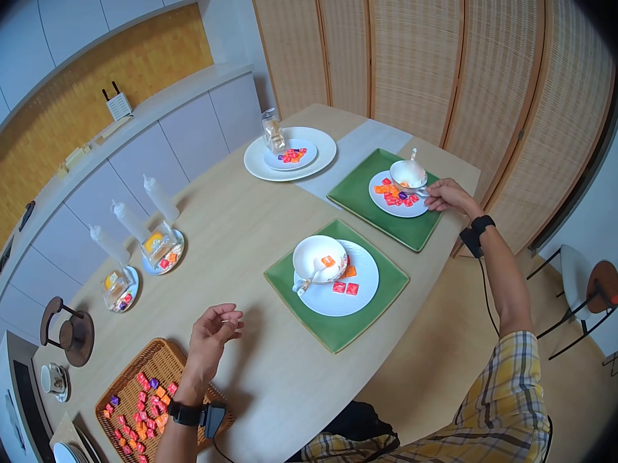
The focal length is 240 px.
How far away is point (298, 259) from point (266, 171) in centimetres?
37.2

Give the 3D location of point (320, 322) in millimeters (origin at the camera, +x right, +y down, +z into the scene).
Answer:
(23, 174, 434)

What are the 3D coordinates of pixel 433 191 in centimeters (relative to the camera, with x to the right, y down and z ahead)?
(29.8, -9.6, 51.0)

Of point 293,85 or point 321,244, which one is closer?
point 321,244

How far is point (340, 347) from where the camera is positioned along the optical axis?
0.401 m

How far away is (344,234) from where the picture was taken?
0.549 meters

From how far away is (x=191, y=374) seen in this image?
0.272m

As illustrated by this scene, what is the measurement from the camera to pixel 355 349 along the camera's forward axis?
403 millimetres

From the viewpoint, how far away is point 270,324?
1.452 ft

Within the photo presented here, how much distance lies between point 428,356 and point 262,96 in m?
2.504

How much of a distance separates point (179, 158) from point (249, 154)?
3.952 ft

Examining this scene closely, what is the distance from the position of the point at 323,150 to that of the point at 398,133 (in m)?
0.319

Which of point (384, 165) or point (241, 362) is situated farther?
point (384, 165)

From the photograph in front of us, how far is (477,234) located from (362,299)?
279 mm

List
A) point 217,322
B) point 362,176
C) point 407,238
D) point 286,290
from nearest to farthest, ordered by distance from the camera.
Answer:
point 217,322 < point 286,290 < point 407,238 < point 362,176

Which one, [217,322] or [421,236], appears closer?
[217,322]

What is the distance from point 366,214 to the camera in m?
0.581

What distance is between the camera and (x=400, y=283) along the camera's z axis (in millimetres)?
461

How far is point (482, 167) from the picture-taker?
2.872 ft

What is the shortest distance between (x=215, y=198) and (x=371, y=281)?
50.4 cm

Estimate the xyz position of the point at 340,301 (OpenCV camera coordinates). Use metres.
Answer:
(0.063, 0.137, 0.456)

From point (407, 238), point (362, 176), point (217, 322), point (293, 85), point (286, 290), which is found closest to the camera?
point (217, 322)

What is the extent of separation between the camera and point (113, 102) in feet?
4.033
